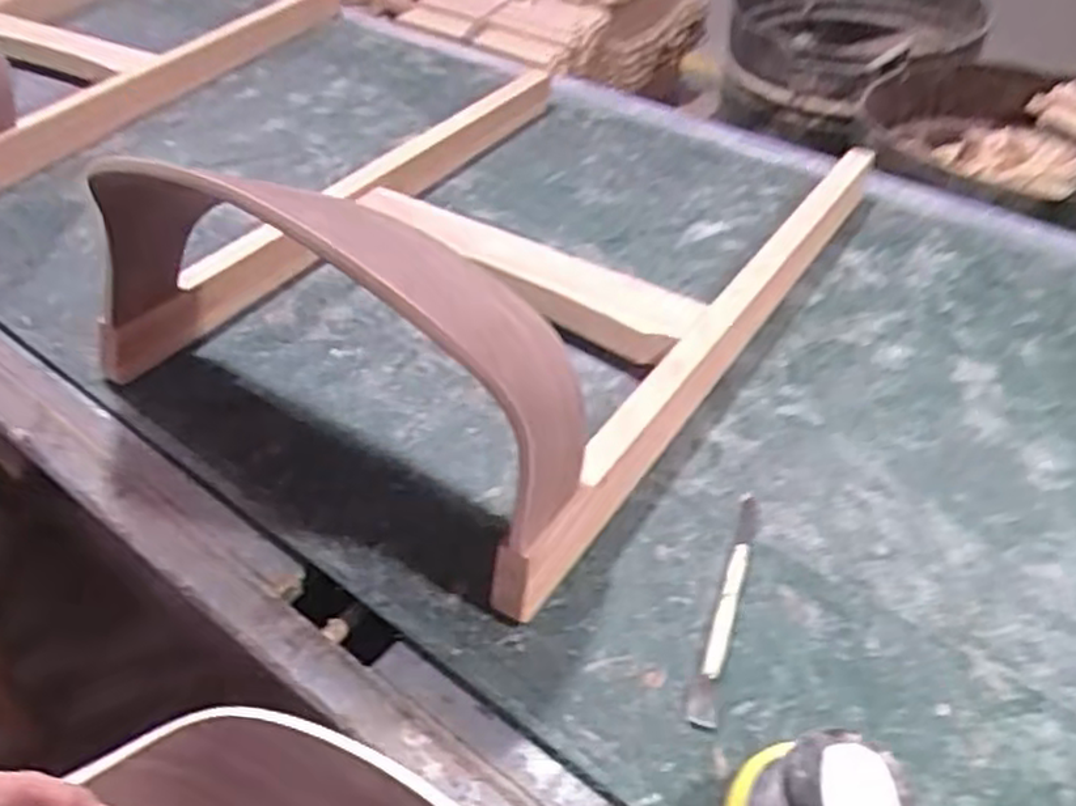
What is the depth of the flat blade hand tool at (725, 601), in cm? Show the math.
Edge pixels: (746, 494), (699, 728)
Actual size parallel to the image plane ~ 18.1 cm
Size in pixels = sqrt((746 - 699)**2 + (728 - 494)**2) = 239 px
Focal length ~ 910 px
Depth = focal length * actual size / size in pixels = 910 * 18.1 / 239 = 68.9 cm
